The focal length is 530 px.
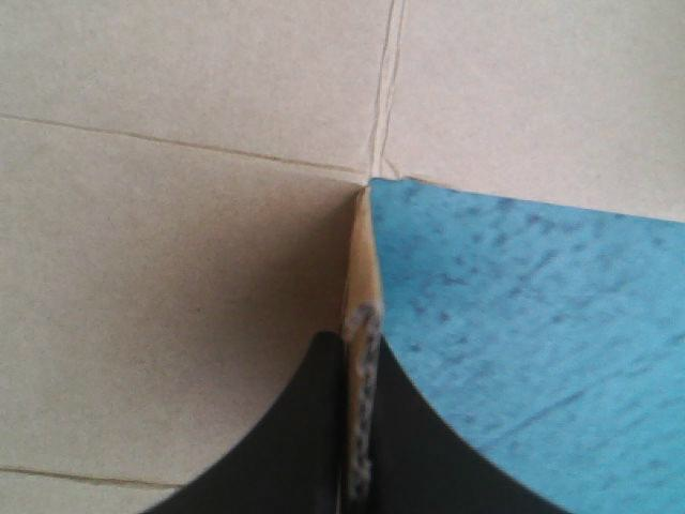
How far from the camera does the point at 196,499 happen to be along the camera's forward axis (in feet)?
0.200

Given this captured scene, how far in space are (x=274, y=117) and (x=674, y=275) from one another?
12.1 cm

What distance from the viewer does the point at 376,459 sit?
0.072 metres

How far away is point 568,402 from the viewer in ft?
0.522

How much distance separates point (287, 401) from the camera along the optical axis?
0.089 metres

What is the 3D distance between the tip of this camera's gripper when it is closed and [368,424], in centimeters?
3.9

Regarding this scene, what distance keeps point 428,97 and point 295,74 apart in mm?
34

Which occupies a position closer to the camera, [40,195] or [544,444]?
[40,195]

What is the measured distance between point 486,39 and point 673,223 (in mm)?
74

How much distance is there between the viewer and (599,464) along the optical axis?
16.5cm

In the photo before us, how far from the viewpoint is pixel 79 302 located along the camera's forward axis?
141mm

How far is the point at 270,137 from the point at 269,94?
0.42 inches

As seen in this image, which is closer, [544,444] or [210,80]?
[210,80]

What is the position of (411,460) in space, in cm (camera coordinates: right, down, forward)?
(0.9, 3.1, 7.1)

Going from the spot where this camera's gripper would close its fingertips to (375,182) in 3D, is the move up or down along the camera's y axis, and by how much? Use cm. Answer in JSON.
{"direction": "up", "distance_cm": 4.5}

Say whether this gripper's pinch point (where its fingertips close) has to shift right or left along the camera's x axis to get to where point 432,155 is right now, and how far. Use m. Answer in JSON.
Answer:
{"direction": "right", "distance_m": 0.023}

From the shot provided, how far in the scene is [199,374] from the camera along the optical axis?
14.8 cm

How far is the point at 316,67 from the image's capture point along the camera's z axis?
0.437ft

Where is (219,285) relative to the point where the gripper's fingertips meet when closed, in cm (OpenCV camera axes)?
(-3.4, -1.8, 2.1)

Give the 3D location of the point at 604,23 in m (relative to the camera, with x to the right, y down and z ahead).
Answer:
(0.066, -0.053, 0.135)

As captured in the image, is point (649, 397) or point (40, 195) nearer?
point (40, 195)

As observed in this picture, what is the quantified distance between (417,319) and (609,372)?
2.38 inches

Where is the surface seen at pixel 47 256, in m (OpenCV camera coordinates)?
(-0.076, 0.006, 0.138)

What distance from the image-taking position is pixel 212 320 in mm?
145
